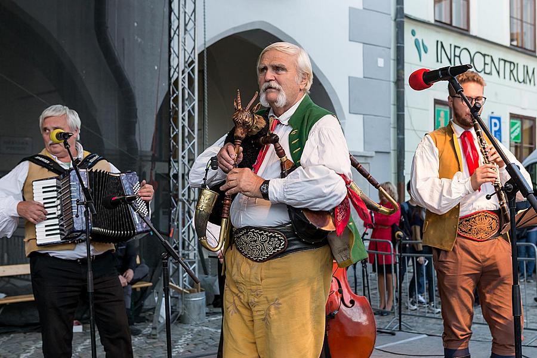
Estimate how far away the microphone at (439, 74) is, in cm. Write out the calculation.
Edges: (409, 85), (471, 65)
Actual span across the line of sight ≈ 34.1 cm
Span in the image = √((471 - 409)² + (85 - 65)²) = 65 px
Focal length ≈ 630 px
Depth = focal length · actual span / span in the image = 630 · 34.1 / 65 = 330.5 cm
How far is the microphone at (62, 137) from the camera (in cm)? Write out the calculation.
Edges: (50, 134), (73, 134)
Actual span across the line of sight ≈ 13.3 cm
Span in the image = 73 - 50 = 23 px
Depth = focal length · actual span / span in the image = 630 · 13.3 / 23 = 364.3 cm
